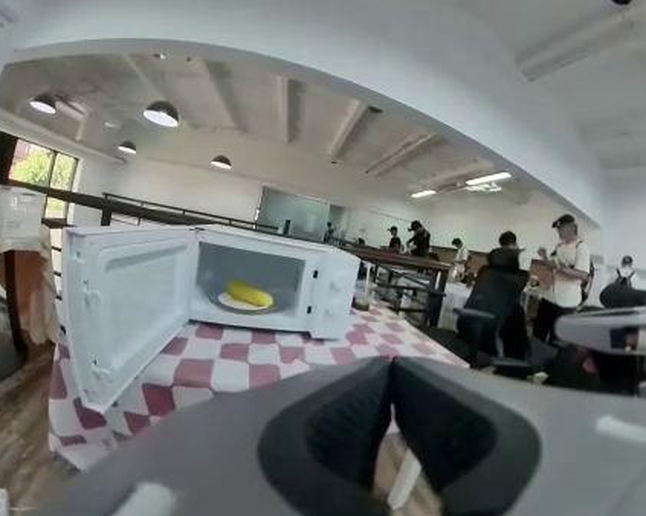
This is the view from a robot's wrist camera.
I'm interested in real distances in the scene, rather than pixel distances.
Measured point to point, pixel <243, 142> and pixel <590, 333> are 5.89 m apart.
In this image, the depth of pixel <379, 182> is roughly 5.16 m.
Measured in 3D, the distance from pixel <504, 99> to pixel <290, 251> is 2.70 m.
From where the picture was taken, pixel <590, 333> is about 0.12 m away.
Of pixel <397, 60> and pixel <243, 142>, the shallower in depth is pixel <397, 60>.
The actual distance between pixel <370, 176> and pixel <379, 182> is close to 0.27 m.
From the camera's viewpoint, the farther of pixel <504, 99> and pixel <290, 251> is pixel <504, 99>.
